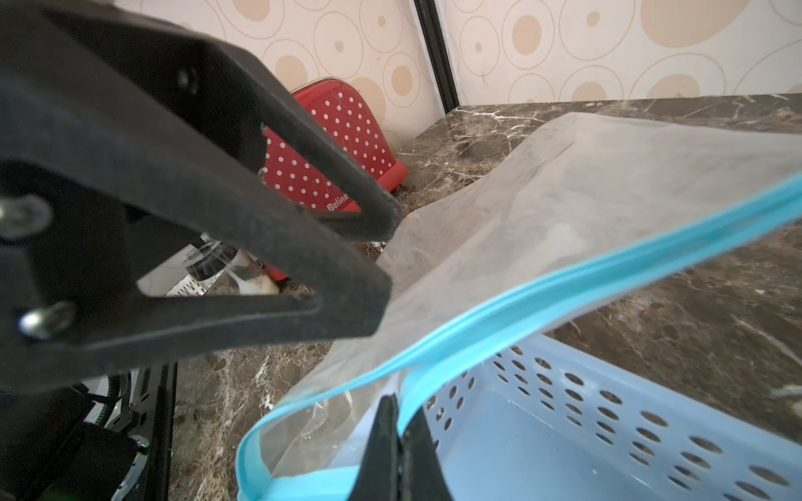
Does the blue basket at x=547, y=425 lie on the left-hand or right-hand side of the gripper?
Right.

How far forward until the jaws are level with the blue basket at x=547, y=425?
5.3 cm.

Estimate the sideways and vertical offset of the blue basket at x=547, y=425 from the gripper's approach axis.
Right by 9.5 cm, then down by 8.8 cm.

